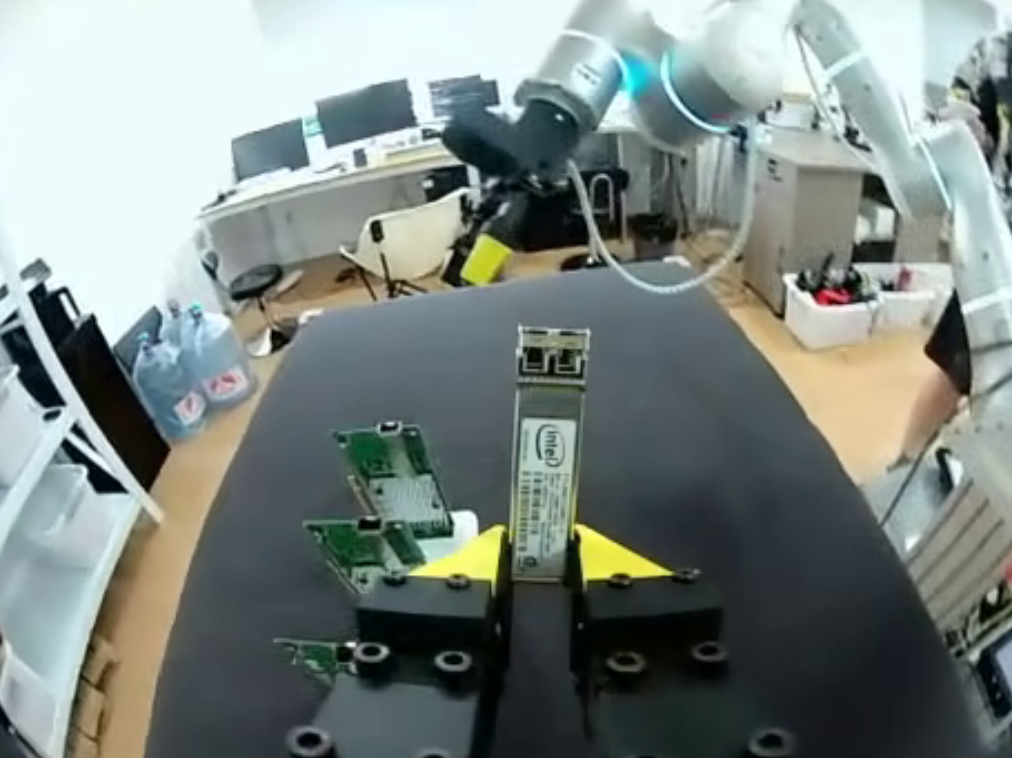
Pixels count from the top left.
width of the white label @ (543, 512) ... 15 millimeters
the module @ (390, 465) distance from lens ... 308 millimeters
